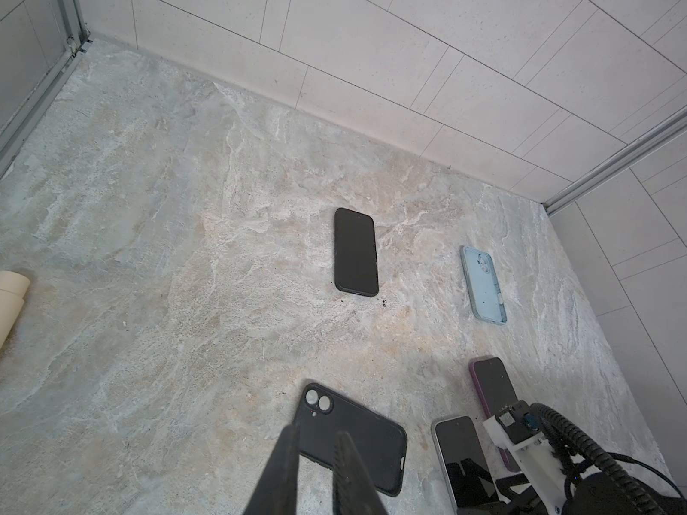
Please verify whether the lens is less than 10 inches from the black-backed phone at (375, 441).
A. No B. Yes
A.
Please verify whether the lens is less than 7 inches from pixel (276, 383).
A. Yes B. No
B.
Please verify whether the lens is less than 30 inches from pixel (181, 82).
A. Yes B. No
A.
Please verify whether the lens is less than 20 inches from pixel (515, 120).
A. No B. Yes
A.
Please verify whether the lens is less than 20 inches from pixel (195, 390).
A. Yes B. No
A.
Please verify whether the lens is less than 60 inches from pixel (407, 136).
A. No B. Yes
B.
